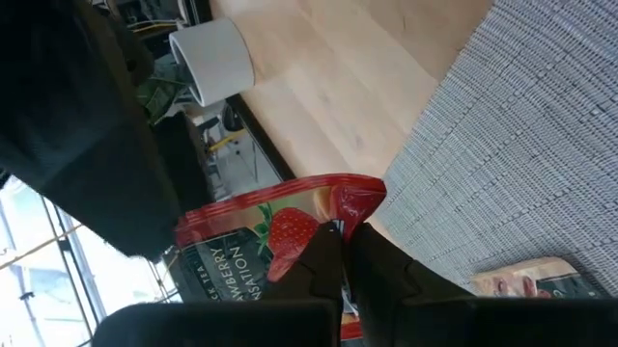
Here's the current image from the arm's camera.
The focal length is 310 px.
<question>Which would the camera see as farther away: the point at (47, 51) or the sachet seen at (256, 236)?</question>
<answer>the sachet seen at (256, 236)</answer>
<question>Identify the one closer to the camera: the point at (358, 24) or the point at (524, 149).</question>
<answer>the point at (524, 149)</answer>
<question>Find the distance between the point at (50, 281) and the sachet seen at (256, 236). Measure in centimetres.</question>
<answer>about 400.2cm</answer>
<question>Pick the farther one: the point at (447, 38) or the point at (50, 281).</question>
<answer>the point at (50, 281)</answer>
<question>Compute the depth of the point at (437, 247) in camera coordinates. Measure in centimetres.</question>
<answer>about 23.1cm</answer>
<question>distance from the point at (297, 135) to the point at (47, 51)? Measure in centimetres.</question>
<answer>about 30.1cm</answer>
<question>Can you tell how far the point at (297, 135) is from the camera? Measure in centimetres.</question>
<answer>about 37.4cm</answer>
<question>how far between the point at (524, 149) and the point at (358, 24)
Measure in centimetres.</question>
<answer>about 11.7cm</answer>
